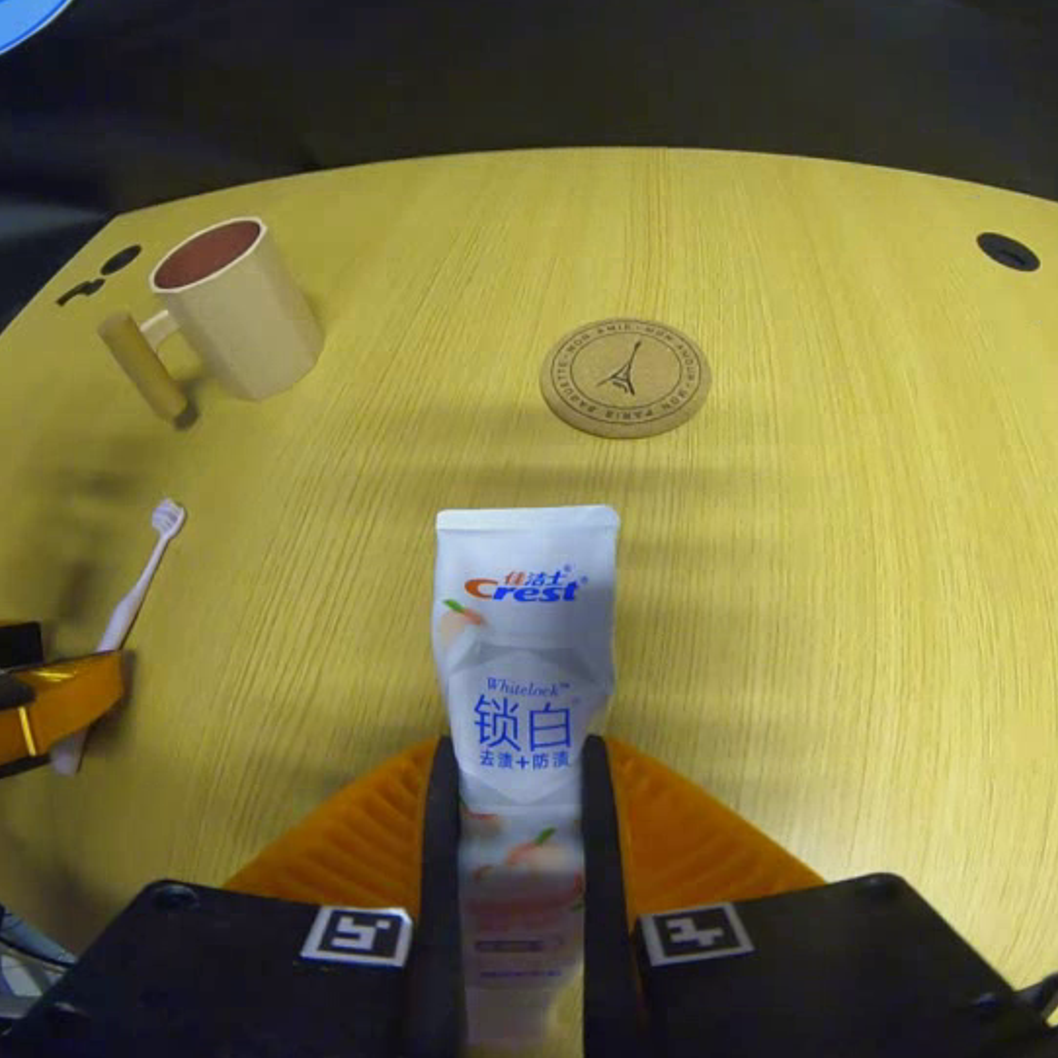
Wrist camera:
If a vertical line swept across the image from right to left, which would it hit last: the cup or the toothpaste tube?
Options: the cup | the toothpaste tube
the cup
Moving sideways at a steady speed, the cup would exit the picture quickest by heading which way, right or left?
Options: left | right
left
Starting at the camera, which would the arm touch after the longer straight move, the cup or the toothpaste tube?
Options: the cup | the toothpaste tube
the cup
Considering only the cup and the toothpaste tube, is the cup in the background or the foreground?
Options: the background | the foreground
the background
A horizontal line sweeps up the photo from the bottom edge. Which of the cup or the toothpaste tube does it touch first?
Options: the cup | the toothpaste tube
the toothpaste tube
